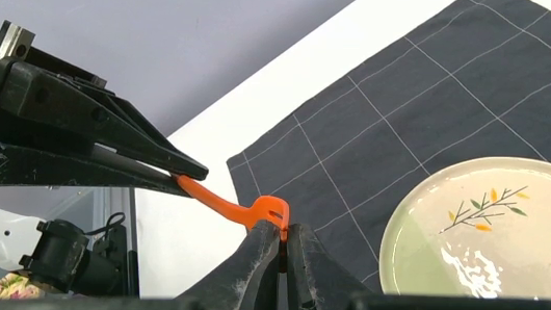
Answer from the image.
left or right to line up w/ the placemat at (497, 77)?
right
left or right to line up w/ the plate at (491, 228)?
right
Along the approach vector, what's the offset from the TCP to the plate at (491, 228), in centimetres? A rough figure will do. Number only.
13
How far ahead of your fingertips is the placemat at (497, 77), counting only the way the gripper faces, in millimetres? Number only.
314
